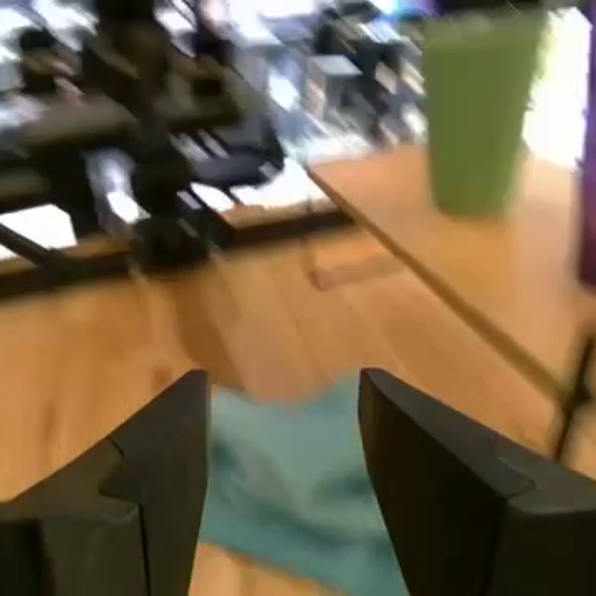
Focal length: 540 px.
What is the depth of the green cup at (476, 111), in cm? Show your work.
Physical size ≈ 6.2 cm
Edge pixels: (426, 108), (523, 114)
Size in pixels = √((523 - 426)² + (114 - 108)²) = 97 px
Distance from the camera = focal length × physical size / size in pixels = 540 × 6.2 / 97 = 34.5 cm
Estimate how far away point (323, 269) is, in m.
0.685
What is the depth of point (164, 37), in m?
0.471
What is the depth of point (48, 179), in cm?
99.9
